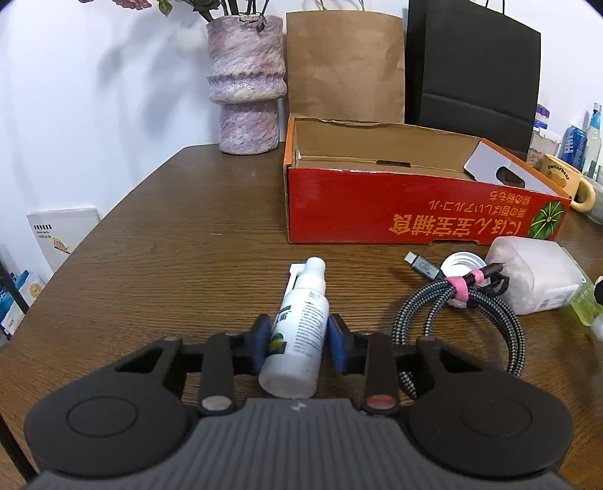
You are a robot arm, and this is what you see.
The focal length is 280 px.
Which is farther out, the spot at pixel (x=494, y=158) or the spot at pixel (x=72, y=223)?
the spot at pixel (x=72, y=223)

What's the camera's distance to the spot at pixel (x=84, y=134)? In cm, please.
roughly 52.0cm

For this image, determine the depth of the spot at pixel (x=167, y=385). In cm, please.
roughly 6.8cm

